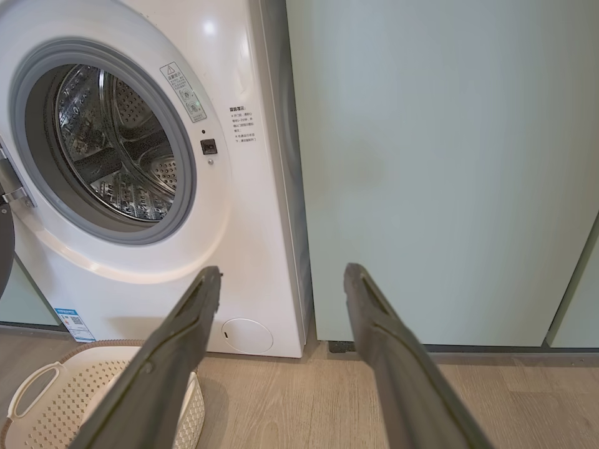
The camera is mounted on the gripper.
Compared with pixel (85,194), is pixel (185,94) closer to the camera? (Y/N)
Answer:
Y.
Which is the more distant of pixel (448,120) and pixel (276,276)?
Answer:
I'd go with pixel (276,276).
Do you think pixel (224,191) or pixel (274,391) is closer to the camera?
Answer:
Pixel (224,191), by the look of it.
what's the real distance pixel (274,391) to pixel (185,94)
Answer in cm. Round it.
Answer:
They're about 57 cm apart.
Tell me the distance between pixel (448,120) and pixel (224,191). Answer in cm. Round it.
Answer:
33 cm or so.
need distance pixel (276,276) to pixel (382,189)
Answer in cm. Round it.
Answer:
It comes to 24 cm.
